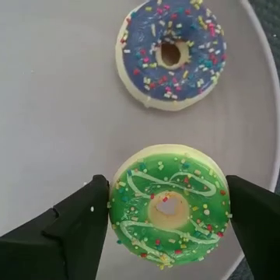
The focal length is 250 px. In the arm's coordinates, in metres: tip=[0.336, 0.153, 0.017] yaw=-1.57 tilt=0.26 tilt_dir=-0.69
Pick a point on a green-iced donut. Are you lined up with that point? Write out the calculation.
Green-iced donut: pixel (168, 209)
Where the gripper would land: (167, 184)
Offset right in the picture: about -0.006 m
Offset up in the picture: about -0.001 m
Picture right, in the arm's axes = (cos(yaw), sin(yaw)) = (cos(-1.57), sin(-1.57)) = (0.001, -1.000)
Picture up, in the arm's axes = (-sin(yaw), cos(yaw)) = (1.000, 0.001)
Move = offset right * picture right + offset up * picture up = -0.006 * (0.001, -1.000) + (-0.001) * (1.000, 0.001) = (-0.001, 0.006) m
Goal = tip + move = (0.336, 0.153) + (-0.001, 0.006) = (0.335, 0.159) m
Distance to move = sqrt((-0.001)^2 + 0.006^2) = 0.006 m
Lined up (within 0.02 m)? 0.006 < 0.02, so yes
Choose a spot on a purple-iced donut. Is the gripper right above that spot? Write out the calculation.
Purple-iced donut: pixel (172, 53)
Where the gripper would land: (167, 184)
Offset right in the picture: about 0.003 m
Offset up in the picture: about 0.056 m
Picture right, in the arm's axes = (cos(yaw), sin(yaw)) = (cos(-1.57), sin(-1.57)) = (0.001, -1.000)
Picture up, in the arm's axes = (-sin(yaw), cos(yaw)) = (1.000, 0.001)
Move = offset right * picture right + offset up * picture up = 0.003 * (0.001, -1.000) + 0.056 * (1.000, 0.001) = (0.056, -0.003) m
Goal = tip + move = (0.336, 0.153) + (0.056, -0.003) = (0.392, 0.150) m
Distance to move = sqrt(0.056^2 + (-0.003)^2) = 0.056 m
Lined up (within 0.02 m)? 0.056 >= 0.02, so no
